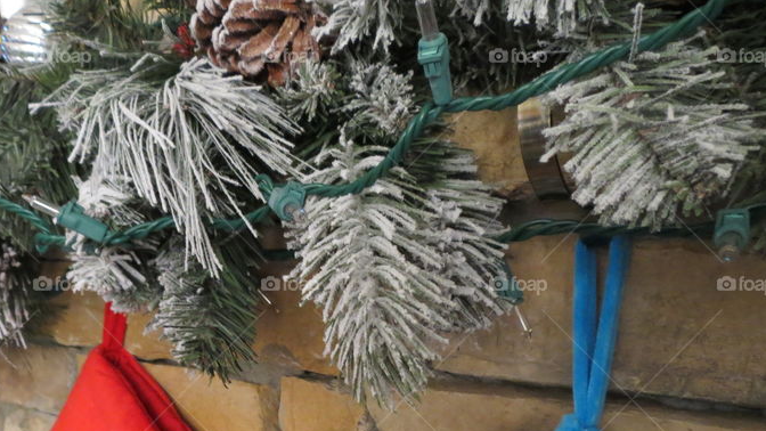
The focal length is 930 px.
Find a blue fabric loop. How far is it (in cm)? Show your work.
Location: (595, 330)
Edges: (584, 428), (611, 241)
Apparent size = sqrt((611 - 584)^2 + (428 - 241)^2) = 189 px
Physical size ≈ 8.6 cm
Depth = focal length * physical size / apparent size = 930 * 8.6 / 189 = 42.3 cm
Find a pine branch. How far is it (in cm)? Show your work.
Location: (398, 265)
Edges: (373, 395), (425, 141)
Apparent size = sqrt((425 - 373)^2 + (395 - 141)^2) = 259 px
Physical size ≈ 10.5 cm
Depth = focal length * physical size / apparent size = 930 * 10.5 / 259 = 37.7 cm
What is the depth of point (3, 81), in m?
0.468
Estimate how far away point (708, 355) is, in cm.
41.1
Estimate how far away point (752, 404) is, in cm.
40.7
